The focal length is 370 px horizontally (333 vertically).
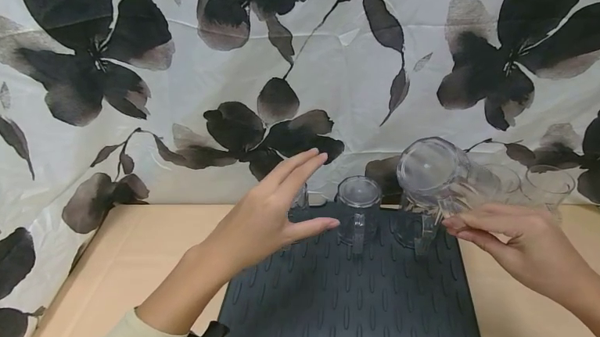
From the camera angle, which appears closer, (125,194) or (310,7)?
(310,7)

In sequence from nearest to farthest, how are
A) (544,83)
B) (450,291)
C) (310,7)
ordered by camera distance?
(310,7)
(544,83)
(450,291)

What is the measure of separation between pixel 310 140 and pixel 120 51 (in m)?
0.325

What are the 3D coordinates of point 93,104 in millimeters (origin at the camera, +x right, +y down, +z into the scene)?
(-313, -108, 589)

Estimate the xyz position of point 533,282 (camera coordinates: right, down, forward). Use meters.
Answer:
(0.222, 0.121, 0.329)

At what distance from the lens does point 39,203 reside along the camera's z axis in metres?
0.577

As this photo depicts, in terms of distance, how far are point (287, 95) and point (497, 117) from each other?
341mm

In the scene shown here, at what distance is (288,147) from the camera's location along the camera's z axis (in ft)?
2.151

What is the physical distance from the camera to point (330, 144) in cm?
64.3

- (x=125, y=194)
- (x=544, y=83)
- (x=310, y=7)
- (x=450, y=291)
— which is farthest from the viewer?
(x=125, y=194)

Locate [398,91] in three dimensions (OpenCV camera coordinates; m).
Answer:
(0.151, -0.130, 0.546)

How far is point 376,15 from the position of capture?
0.469 m

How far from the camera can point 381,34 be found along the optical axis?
48.9cm

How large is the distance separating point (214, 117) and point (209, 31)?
147 mm

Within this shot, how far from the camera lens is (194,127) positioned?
1.966ft

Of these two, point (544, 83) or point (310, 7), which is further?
point (544, 83)

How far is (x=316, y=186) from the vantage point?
2.330 feet

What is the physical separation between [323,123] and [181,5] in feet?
0.895

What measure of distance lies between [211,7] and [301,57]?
129 millimetres

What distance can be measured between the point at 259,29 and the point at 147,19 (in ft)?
0.581

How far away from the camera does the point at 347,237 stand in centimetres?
68.0

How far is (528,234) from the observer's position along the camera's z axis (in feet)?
1.066
